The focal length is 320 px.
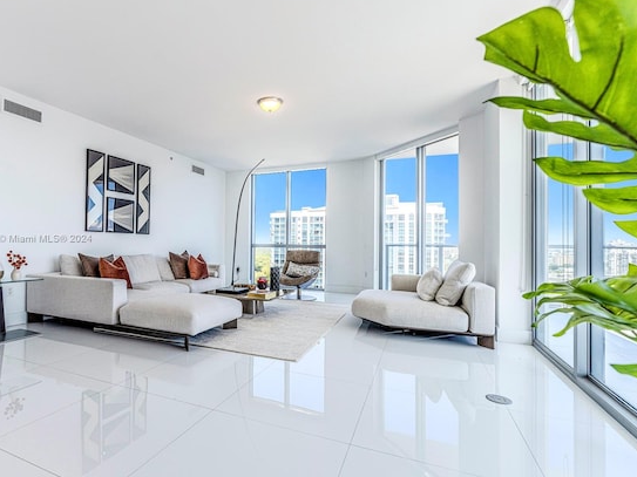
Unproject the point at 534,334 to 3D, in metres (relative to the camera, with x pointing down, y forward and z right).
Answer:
(1.02, 3.37, 2.28)

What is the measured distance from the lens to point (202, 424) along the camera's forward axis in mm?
1804

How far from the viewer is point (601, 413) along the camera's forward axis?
2034mm

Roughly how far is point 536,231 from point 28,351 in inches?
200

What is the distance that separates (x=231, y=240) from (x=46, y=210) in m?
3.90

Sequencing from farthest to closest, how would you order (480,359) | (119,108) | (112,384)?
(119,108) → (480,359) → (112,384)

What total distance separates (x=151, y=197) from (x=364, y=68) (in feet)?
14.0

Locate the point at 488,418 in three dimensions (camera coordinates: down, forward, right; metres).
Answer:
(1.09, 1.93, 1.03)

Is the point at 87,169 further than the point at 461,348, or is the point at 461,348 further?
the point at 87,169

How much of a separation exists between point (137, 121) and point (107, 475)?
448 cm

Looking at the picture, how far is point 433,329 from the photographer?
330 cm

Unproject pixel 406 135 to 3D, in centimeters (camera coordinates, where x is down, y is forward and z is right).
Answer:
(-166, 513, 141)

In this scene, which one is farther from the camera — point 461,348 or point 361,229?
point 361,229

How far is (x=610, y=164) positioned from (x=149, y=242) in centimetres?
611

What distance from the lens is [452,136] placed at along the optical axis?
484cm

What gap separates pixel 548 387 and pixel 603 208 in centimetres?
253

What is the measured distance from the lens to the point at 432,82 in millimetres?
3451

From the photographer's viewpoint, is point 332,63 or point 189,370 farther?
point 332,63

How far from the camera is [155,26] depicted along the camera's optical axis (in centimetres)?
257

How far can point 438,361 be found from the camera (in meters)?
2.84

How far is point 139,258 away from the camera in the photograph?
4.89 m

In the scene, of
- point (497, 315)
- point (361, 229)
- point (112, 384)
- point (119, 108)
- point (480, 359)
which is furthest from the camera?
point (361, 229)

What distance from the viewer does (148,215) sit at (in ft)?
18.0
